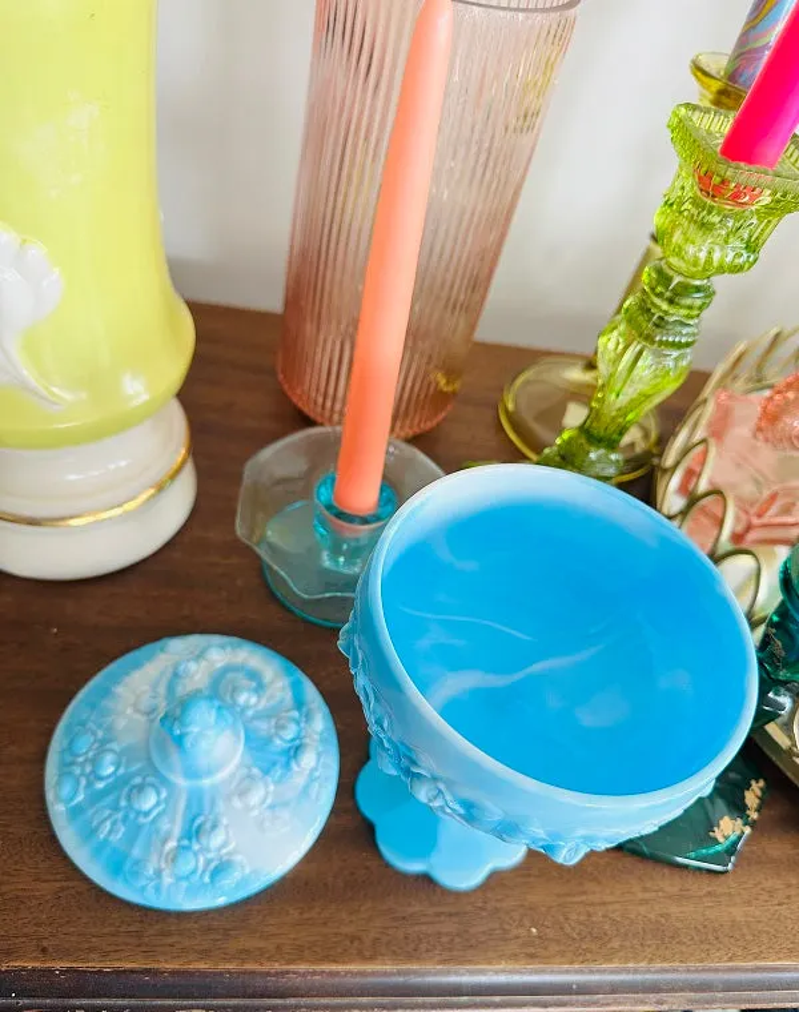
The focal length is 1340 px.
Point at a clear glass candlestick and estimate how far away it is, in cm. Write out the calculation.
Position in the image: (316, 523)
Edges: (278, 598), (393, 441)
Span in the image = √((393 - 278)² + (598 - 441)²) = 195 px
Actual span ≈ 9.1 cm
Depth = focal length × actual span / span in the image = 1340 × 9.1 / 195 = 62.5 cm
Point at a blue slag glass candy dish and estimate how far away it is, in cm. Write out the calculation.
Position in the image: (541, 673)
Edges: (385, 856), (669, 525)
Span in the image = √((669 - 385)² + (856 - 525)²) = 436 px
Actual span ≈ 17.0 cm
Depth = focal length × actual span / span in the image = 1340 × 17.0 / 436 = 52.2 cm
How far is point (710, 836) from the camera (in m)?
0.578
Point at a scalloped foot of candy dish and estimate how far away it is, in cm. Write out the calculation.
Position in the image: (428, 835)
Edges: (356, 791), (505, 870)
Span in the image = √((505 - 356)² + (870 - 791)²) = 169 px
Actual span ≈ 6.8 cm
Depth = focal length × actual span / span in the image = 1340 × 6.8 / 169 = 53.9 cm
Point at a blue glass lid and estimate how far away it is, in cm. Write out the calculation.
Position in the image: (192, 771)
Edges: (56, 832), (328, 710)
Span in the image = √((328 - 56)² + (832 - 710)²) = 298 px
Actual span ≈ 11.8 cm
Depth = focal length × actual span / span in the image = 1340 × 11.8 / 298 = 53.1 cm
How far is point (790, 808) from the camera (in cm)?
59.9
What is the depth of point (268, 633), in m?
0.605
